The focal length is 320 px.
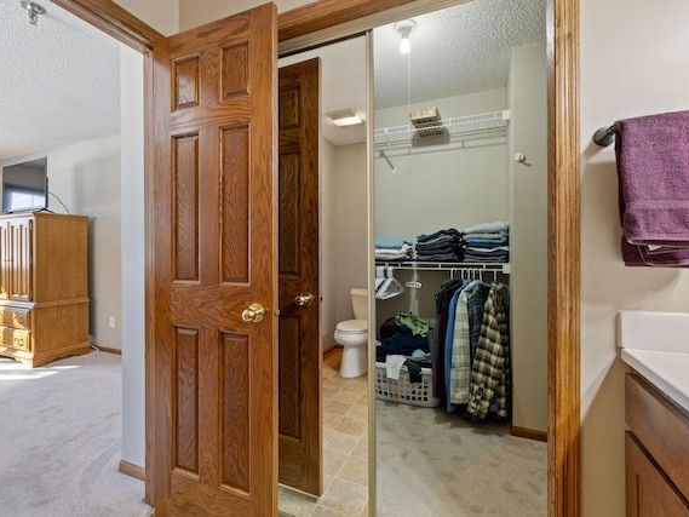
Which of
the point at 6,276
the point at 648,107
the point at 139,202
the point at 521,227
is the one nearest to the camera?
the point at 648,107

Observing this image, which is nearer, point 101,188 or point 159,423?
point 159,423

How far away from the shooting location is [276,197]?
1.19m

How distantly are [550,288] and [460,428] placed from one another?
4.99 feet

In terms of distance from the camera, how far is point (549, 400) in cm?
97

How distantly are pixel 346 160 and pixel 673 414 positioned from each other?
259cm

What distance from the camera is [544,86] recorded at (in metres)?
2.00

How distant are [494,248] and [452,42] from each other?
1.40 metres

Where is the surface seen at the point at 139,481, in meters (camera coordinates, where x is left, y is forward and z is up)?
(1.06, 1.64, -1.16)

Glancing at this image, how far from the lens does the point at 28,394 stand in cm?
273

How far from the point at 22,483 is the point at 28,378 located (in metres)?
2.00

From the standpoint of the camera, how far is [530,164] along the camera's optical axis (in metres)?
2.01

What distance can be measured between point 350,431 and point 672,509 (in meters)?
1.59

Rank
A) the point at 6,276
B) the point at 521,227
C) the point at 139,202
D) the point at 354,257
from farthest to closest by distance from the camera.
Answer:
the point at 6,276 → the point at 354,257 → the point at 521,227 → the point at 139,202

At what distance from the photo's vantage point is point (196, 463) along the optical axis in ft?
4.42

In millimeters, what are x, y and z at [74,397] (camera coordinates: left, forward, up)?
(2294, 2691, -1184)

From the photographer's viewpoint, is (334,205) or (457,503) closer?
(457,503)

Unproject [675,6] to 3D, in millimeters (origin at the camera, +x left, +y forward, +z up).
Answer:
(-894, 856, 680)

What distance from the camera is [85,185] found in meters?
4.06

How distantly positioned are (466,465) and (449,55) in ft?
8.27

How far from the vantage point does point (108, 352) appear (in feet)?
12.8

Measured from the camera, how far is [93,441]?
204cm
